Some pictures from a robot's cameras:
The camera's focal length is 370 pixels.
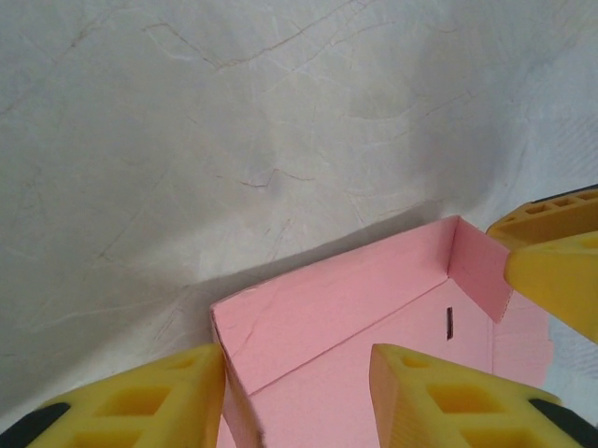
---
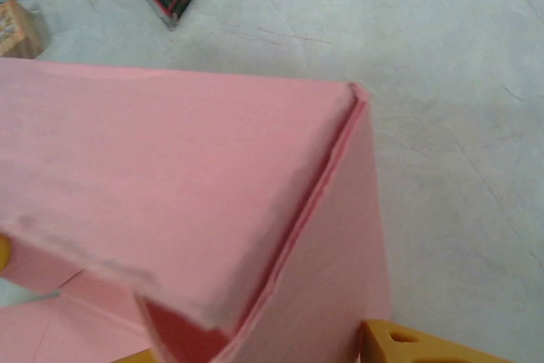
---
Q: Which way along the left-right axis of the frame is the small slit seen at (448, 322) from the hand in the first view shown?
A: Right
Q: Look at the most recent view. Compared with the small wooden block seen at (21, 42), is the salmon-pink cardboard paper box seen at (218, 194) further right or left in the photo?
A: Right
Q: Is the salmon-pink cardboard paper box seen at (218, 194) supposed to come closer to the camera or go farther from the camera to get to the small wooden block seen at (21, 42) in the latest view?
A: Farther
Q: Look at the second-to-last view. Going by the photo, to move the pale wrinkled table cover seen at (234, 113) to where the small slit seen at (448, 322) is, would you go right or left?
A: Right
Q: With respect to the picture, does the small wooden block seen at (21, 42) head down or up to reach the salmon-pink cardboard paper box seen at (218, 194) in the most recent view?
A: Down
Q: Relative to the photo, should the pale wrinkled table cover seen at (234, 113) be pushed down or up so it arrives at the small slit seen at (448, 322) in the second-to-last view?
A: Down
